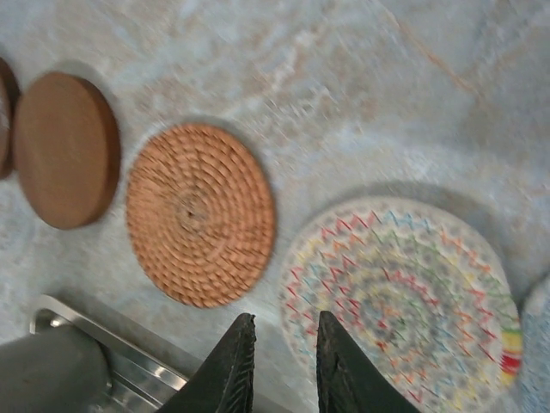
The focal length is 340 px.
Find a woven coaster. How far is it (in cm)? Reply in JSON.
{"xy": [415, 284], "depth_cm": 14.2}
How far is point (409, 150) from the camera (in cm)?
14.4
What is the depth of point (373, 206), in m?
0.146
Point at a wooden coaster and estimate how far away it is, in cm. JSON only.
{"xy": [67, 144], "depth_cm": 22.8}
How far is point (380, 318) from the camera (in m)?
0.151
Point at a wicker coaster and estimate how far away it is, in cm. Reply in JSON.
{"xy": [201, 214], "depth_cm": 19.1}
